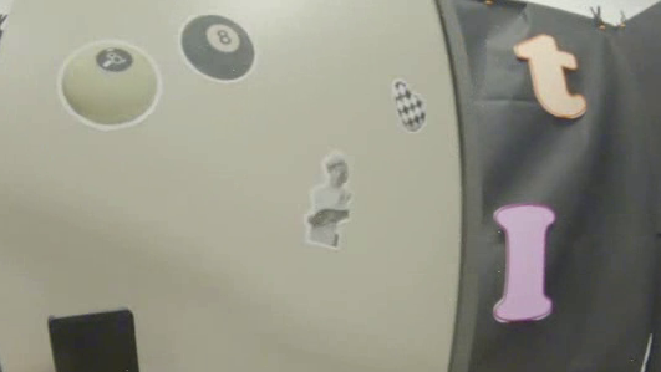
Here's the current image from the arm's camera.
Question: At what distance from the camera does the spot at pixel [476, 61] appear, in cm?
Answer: 91.0cm

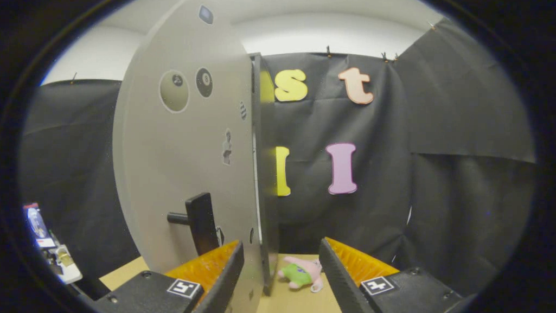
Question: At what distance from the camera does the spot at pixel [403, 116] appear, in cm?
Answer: 77.5cm

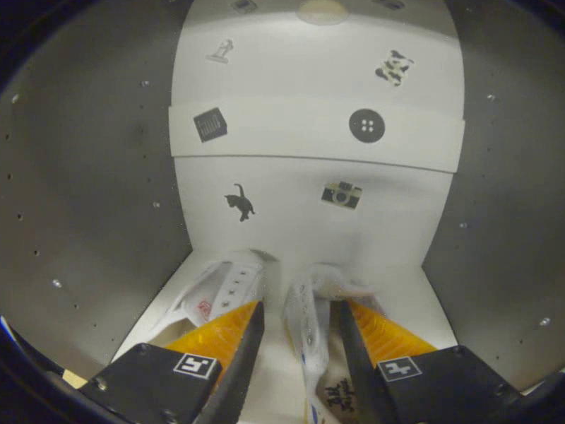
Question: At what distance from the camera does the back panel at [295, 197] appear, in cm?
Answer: 24.3cm

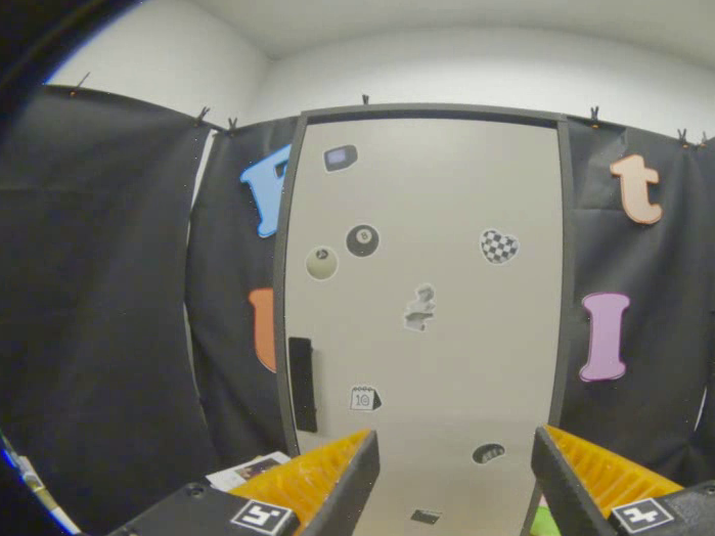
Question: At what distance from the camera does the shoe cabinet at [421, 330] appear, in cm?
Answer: 41.3cm

